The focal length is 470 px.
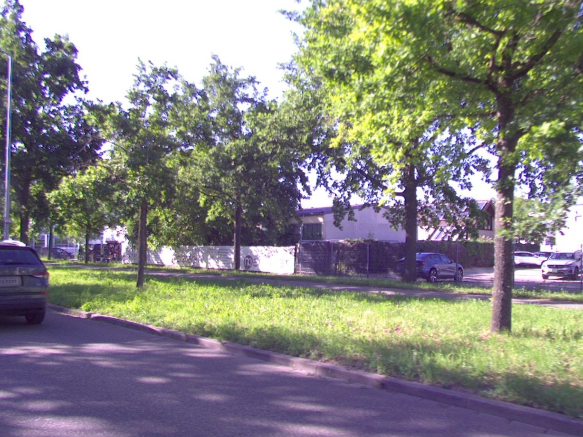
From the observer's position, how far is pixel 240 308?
10297 millimetres

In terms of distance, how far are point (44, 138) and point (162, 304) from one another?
553 inches

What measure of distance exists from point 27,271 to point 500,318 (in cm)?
807

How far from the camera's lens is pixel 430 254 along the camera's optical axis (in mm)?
21565

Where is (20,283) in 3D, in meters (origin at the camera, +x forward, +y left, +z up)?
(7.65, 4.21, -0.99)

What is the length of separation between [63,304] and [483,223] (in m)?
16.2

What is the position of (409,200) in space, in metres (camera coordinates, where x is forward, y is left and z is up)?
(18.88, -4.79, 0.70)

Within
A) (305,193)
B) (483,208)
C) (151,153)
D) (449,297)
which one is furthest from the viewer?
(305,193)

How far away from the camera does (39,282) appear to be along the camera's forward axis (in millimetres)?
7989

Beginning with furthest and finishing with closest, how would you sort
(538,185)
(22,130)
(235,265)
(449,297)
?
(235,265) > (22,130) > (538,185) > (449,297)

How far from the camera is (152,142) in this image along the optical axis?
16.0 metres

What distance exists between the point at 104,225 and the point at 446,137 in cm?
4244

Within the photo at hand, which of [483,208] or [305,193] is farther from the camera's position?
[305,193]

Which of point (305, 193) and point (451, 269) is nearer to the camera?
point (451, 269)

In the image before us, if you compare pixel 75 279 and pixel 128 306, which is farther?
pixel 128 306

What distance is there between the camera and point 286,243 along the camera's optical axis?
3513cm

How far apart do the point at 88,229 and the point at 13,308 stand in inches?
1623

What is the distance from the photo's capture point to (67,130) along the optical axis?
82.1ft

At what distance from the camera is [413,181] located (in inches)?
743

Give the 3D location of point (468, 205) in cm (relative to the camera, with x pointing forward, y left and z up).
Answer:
(1860, -711, 51)

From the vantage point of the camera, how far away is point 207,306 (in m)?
10.9

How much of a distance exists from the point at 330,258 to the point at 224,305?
17856mm

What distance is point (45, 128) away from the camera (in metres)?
23.8
